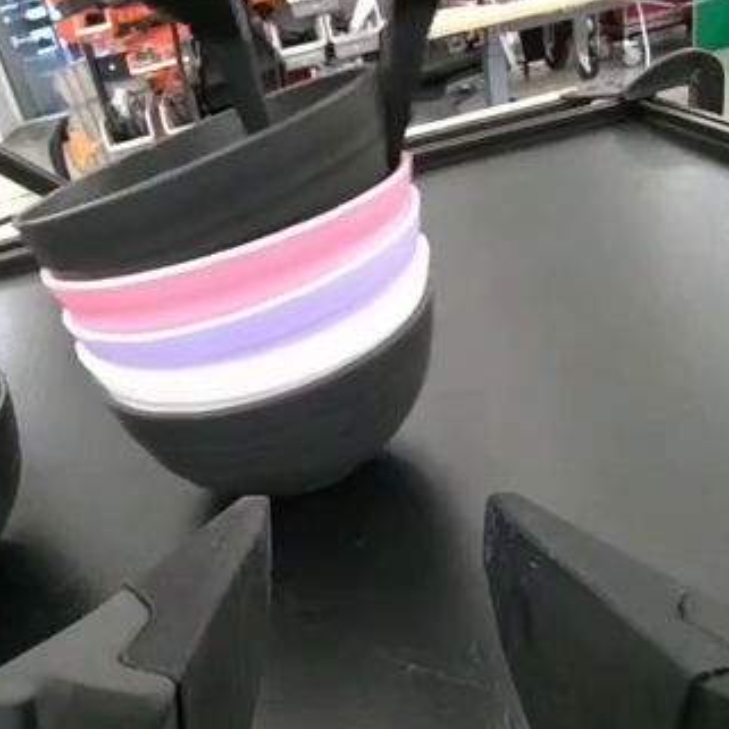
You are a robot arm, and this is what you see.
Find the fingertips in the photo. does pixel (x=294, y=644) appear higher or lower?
lower
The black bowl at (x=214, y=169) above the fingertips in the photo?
yes
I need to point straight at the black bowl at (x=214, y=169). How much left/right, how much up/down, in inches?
left by 1.5; up by 1.7
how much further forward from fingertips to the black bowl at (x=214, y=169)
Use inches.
5.2
